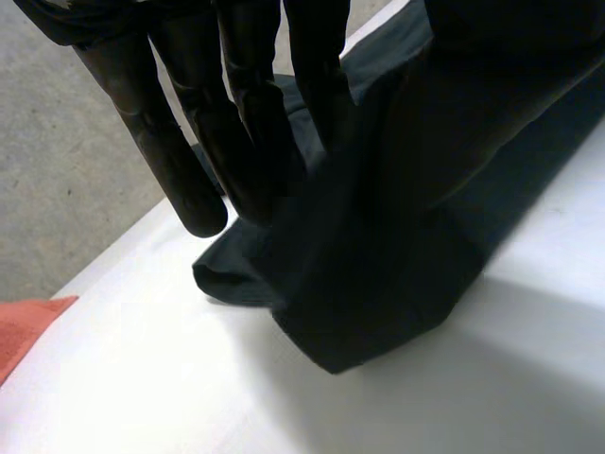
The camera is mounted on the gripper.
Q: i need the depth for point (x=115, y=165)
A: 59.3cm.
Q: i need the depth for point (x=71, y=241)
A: 57.5cm.
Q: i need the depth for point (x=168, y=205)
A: 55.2cm.
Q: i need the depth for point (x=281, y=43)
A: 70.4cm.
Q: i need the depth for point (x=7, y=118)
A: 51.6cm.
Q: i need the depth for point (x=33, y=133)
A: 53.3cm.
